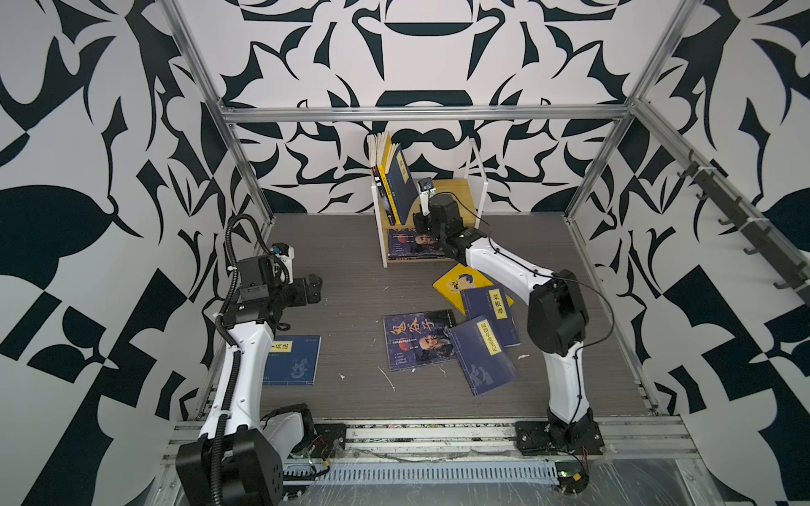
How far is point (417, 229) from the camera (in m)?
0.858
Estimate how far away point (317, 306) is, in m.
0.742
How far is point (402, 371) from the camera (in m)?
0.859
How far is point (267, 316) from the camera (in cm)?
55.1
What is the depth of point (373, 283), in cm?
105.0
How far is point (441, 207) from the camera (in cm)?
71.6
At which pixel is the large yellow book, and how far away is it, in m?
(385, 149), 0.817 m
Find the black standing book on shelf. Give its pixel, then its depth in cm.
(373, 154), 79.9 cm
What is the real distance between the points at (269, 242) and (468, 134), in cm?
80.3
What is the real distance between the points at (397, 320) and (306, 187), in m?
0.617
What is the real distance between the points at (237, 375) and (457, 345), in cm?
57.9
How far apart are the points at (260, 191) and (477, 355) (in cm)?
94.1
